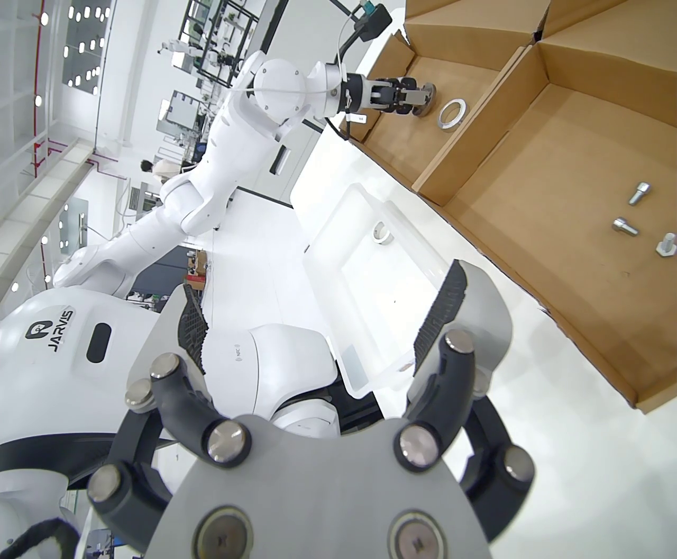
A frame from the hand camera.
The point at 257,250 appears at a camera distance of 3.566 meters.
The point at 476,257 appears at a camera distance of 0.335 meters.
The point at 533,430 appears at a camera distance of 0.248 meters.
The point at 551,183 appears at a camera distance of 0.275 meters.
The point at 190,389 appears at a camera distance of 0.074 meters.
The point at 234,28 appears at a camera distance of 3.218 meters.
